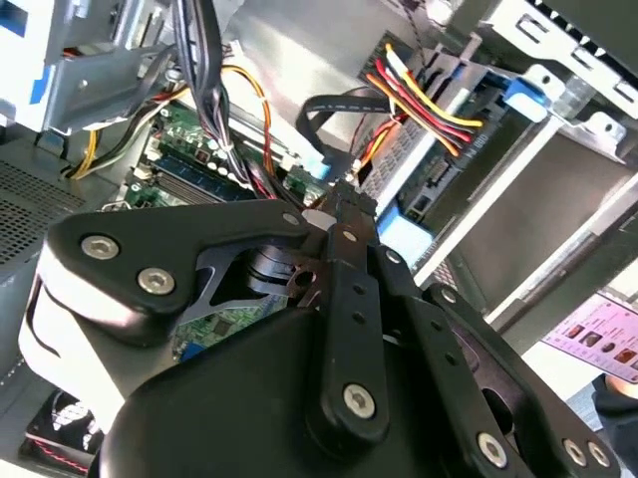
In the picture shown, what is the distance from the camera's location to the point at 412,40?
0.951 ft

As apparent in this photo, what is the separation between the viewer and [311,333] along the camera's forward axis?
0.273ft

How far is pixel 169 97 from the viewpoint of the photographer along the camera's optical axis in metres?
0.278

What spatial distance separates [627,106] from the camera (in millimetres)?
148

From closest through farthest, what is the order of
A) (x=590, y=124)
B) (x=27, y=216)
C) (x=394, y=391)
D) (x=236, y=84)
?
(x=394, y=391)
(x=590, y=124)
(x=27, y=216)
(x=236, y=84)

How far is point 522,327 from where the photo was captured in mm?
195

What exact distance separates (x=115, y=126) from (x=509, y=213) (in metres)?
0.307

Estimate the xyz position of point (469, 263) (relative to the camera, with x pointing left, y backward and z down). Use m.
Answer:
(-0.108, -0.280, 0.019)

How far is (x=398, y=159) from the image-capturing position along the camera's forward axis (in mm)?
207

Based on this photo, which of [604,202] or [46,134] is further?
[46,134]

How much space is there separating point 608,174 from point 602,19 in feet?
0.304

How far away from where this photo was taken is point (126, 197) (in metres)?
0.338

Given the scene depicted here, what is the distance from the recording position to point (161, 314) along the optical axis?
6.7 centimetres

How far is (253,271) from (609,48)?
0.467 ft

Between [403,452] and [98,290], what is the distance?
58 millimetres

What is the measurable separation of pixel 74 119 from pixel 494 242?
0.254 metres

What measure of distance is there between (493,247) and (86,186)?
31.8cm

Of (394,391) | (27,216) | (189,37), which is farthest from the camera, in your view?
(27,216)

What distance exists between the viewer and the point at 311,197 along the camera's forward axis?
33.7 cm

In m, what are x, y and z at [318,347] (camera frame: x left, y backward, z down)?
(0.000, -0.075, 0.021)

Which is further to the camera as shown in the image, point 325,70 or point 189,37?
point 325,70

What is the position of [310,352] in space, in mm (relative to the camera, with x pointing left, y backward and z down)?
(1, -78, 23)

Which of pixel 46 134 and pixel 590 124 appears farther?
pixel 46 134
